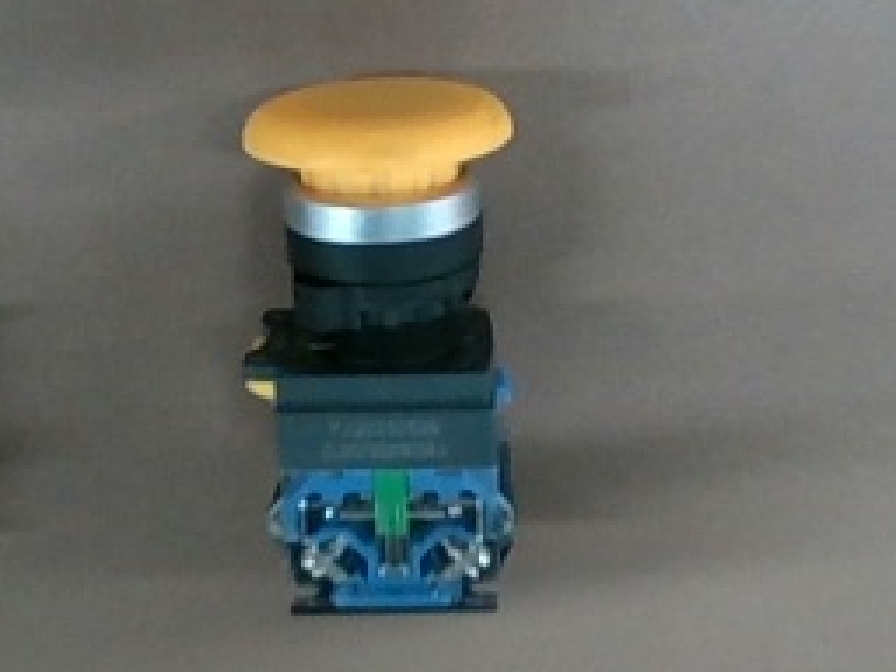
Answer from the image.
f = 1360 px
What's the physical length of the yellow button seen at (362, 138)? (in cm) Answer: Roughly 3.8 centimetres
